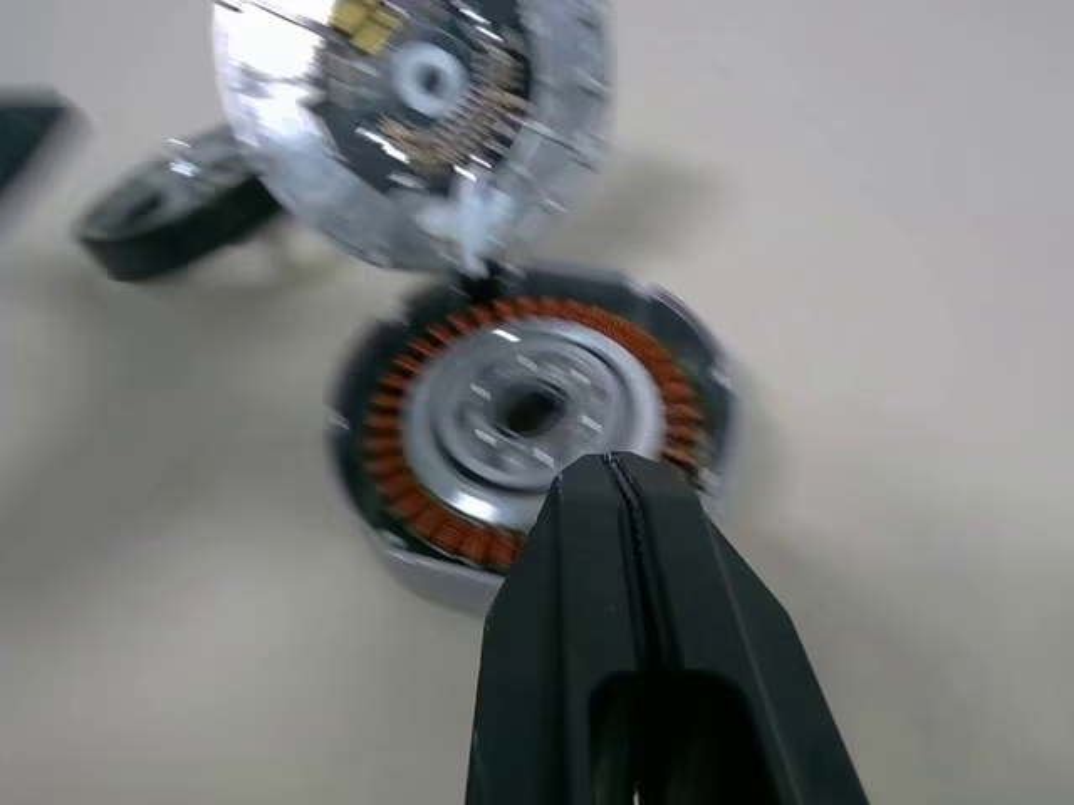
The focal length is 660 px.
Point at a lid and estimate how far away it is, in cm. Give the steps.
Pixel: (427, 129)
Opposite edges: (237, 137), (604, 137)
Apparent size = 604 - 237 = 367 px
Real size ~ 9.0 cm
Distance = focal length * real size / apparent size = 660 * 9.0 / 367 = 16.2 cm
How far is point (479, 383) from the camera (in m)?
0.159
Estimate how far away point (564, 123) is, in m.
0.170
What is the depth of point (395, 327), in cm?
16.8
